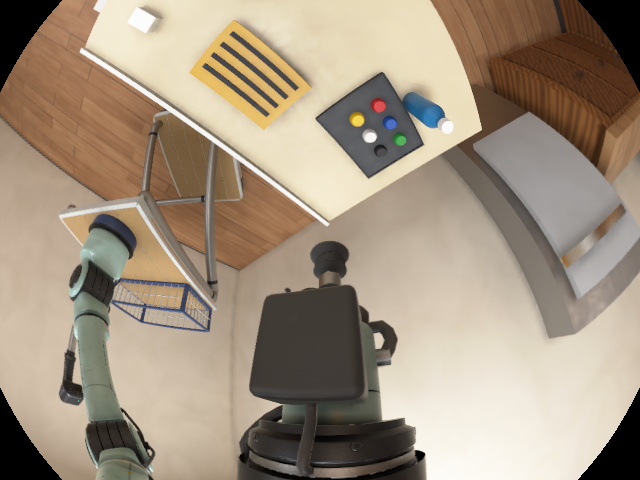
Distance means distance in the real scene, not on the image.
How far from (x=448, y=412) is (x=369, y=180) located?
1.065m

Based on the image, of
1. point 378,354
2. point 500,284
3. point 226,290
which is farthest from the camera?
point 226,290

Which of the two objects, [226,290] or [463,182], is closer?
[463,182]

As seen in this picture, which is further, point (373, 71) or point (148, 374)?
point (148, 374)

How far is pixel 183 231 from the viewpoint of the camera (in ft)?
5.965

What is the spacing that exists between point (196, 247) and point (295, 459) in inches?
94.59

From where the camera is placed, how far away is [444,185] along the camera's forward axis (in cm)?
117.6

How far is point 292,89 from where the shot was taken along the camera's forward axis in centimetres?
34.9

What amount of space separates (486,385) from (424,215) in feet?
3.334

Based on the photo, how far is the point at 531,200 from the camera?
492 millimetres

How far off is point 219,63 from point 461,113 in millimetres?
590

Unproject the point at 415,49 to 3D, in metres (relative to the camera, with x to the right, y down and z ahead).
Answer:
(0.206, -0.412, 0.293)

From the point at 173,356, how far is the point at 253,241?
137.3 centimetres

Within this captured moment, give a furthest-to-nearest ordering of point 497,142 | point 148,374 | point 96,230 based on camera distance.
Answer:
point 148,374
point 497,142
point 96,230

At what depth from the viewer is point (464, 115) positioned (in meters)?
0.413

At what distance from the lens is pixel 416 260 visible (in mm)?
1116

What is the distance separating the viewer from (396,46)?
0.293 m

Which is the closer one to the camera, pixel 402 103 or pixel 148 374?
pixel 402 103

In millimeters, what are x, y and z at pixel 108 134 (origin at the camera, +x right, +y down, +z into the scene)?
(-1596, -796, 878)

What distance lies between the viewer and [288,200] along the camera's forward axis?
1.679 meters

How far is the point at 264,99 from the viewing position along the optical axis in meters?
0.359

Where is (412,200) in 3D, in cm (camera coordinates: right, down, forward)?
(61.5, -26.3, 130.3)

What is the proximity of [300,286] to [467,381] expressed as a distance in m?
1.324
